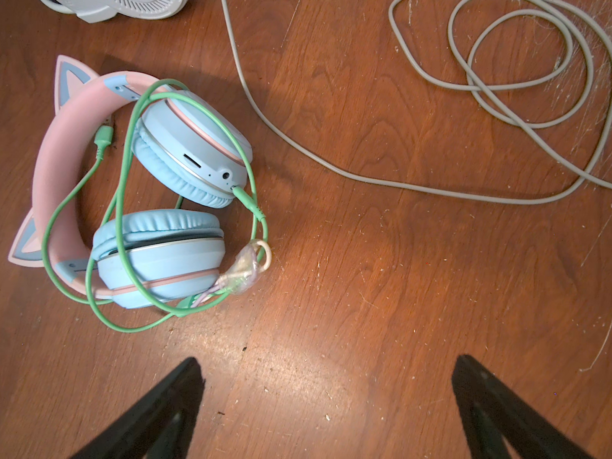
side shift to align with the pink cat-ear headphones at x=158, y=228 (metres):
0.105 left
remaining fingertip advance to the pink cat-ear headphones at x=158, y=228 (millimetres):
86
